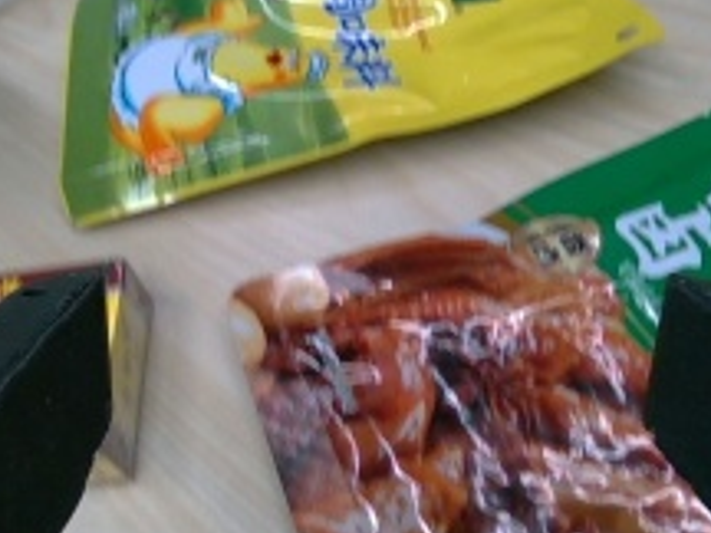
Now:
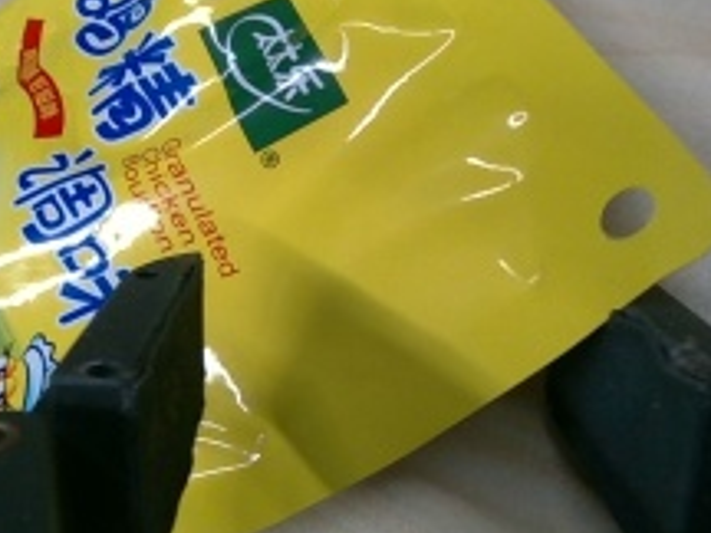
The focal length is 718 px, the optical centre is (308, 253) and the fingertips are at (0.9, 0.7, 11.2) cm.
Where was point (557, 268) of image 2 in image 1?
[591, 43]
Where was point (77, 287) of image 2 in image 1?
[347, 32]
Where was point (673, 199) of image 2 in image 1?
[645, 29]
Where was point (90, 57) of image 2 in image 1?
out of view
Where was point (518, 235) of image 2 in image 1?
[576, 42]
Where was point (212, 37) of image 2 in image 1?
out of view
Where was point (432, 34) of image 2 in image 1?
out of view
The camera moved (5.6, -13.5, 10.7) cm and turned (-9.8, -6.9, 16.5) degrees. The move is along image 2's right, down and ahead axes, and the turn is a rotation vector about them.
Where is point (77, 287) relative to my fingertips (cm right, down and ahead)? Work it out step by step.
In image 1: (347, 32)
Lens distortion: small
With the camera's turn undone = (347, 32) rotated by (9.8, 6.9, -16.5) degrees = (351, -128)
Shift in y = -128 - 287 = -415 px
Pixels from centre = -128 - 253 = -381 px
Depth = (focal length × move down - pixels from centre × move ahead) / shift = (718 × (-13.5) - (-381) × 10.7) / (-415) = (-9693 - (-4076.7)) / (-415) = -5616.3 / (-415) = 13.5 cm
Right of the camera = (x - centre x) × depth / focal length = (77 - 308) × 13.5 / 718 = -4.3 cm
Down from the camera = (y - centre y) × depth / focal length = (287 - 253) × 13.5 / 718 = 0.6 cm
From the fingertips = (right, down, depth) - fingertips = (-4.3, 0.6, 13.5) - (0.9, 0.7, 11.2) = (-5.2, -0.1, 2.3) cm
Between the fingers? no
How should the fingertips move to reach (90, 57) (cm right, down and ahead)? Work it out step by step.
In image 1: out of view, so can't triangulate
Depth by eye ≈ 15.1 cm
Right of the camera = (x - centre x) × depth / focal length = (90 - 308) × 15.1 / 718 = -4.6 cm
Down from the camera = (y - centre y) × depth / focal length = (57 - 253) × 15.1 / 718 = -4.1 cm
From the fingertips = (right, down, depth) - fingertips = (-4.6, -4.1, 15.1) - (0.9, 0.7, 11.2) = (-5.5, -4.8, 3.9) cm
Between the fingers? no
